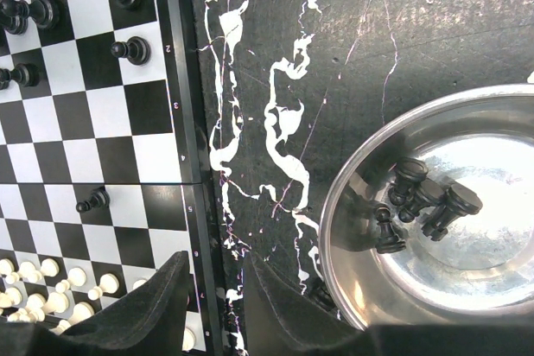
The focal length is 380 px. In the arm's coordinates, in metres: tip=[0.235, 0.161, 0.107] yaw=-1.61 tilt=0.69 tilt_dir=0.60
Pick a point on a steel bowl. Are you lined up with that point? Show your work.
Steel bowl: pixel (371, 276)
Where the gripper would land if it went straight down: (285, 198)
Gap right in the picture ≈ 0.055 m
Gap up in the picture ≈ -0.034 m
Picture right, in the arm's axes = (cos(yaw), sin(yaw)) = (cos(-1.61), sin(-1.61)) = (-0.039, -0.999)
Picture up, in the arm's axes = (-sin(yaw), cos(yaw)) = (0.999, -0.039)
Move = gap right × picture right + gap up × picture up = 0.055 × (-0.039, -0.999) + (-0.034) × (0.999, -0.039) = (-0.036, -0.054) m
Goal = tip + move = (0.235, 0.161) + (-0.036, -0.054) = (0.199, 0.107) m
Length of the move = √((-0.036)² + (-0.054)²) = 0.065 m
Lined up (within 0.02 m)? 0.065 ≥ 0.02, so no
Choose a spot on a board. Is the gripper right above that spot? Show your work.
Board: pixel (111, 112)
Where the gripper would land if it went straight down: (285, 198)
Gap right in the picture ≈ -0.114 m
Gap up in the picture ≈ 0.050 m
Picture right, in the arm's axes = (cos(yaw), sin(yaw)) = (cos(-1.61), sin(-1.61)) = (-0.039, -0.999)
Picture up, in the arm's axes = (-sin(yaw), cos(yaw)) = (0.999, -0.039)
Move = gap right × picture right + gap up × picture up = -0.114 × (-0.039, -0.999) + 0.050 × (0.999, -0.039) = (0.054, 0.112) m
Goal = tip + move = (0.235, 0.161) + (0.054, 0.112) = (0.289, 0.273) m
Length of the move = √(0.054² + 0.112²) = 0.124 m
Lined up (within 0.02 m)? 0.124 ≥ 0.02, so no
